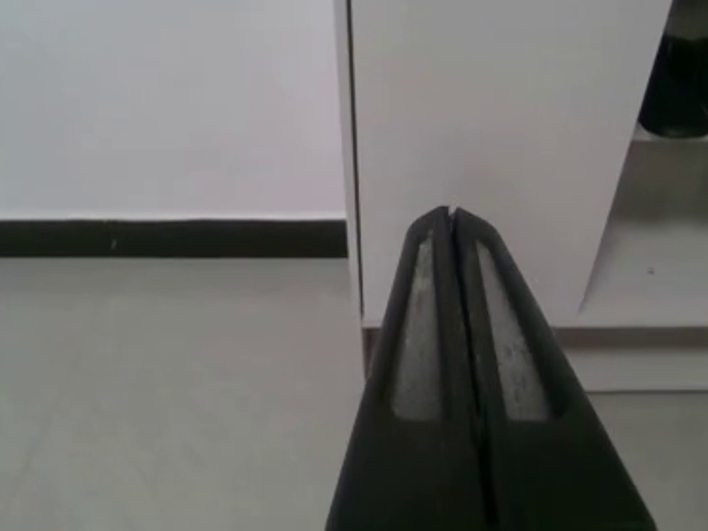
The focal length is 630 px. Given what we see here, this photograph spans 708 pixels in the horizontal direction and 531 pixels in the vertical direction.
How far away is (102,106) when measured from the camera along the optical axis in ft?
2.818

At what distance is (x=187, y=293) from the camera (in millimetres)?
973

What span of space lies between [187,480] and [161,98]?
1.604 feet

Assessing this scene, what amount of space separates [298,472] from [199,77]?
0.516 m

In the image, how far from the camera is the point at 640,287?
758 mm

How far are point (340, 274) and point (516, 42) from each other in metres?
0.552

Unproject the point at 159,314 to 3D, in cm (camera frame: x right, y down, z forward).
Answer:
(-28.6, 7.1, 94.8)

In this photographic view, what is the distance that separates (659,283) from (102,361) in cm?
75.3

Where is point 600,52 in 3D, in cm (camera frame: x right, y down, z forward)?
(20.0, -17.3, 48.9)

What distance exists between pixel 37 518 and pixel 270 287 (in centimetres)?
41.7

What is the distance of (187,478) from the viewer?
0.766 m

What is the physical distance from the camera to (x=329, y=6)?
2.453ft

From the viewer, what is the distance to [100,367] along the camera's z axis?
34.87 inches

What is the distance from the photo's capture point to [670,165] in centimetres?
86.3

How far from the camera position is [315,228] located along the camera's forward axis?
974mm

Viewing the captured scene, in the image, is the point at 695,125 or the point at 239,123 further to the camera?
the point at 239,123

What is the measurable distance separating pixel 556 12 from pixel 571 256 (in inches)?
10.53

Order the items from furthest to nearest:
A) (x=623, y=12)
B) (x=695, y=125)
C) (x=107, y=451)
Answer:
(x=107, y=451)
(x=695, y=125)
(x=623, y=12)

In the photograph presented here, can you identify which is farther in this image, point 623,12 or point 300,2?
point 300,2

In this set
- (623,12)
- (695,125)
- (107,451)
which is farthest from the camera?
(107,451)

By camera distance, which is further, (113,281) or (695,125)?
(113,281)

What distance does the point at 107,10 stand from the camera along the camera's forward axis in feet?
2.524

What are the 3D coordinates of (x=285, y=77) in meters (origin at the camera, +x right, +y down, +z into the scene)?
(-0.088, -0.245, 0.817)
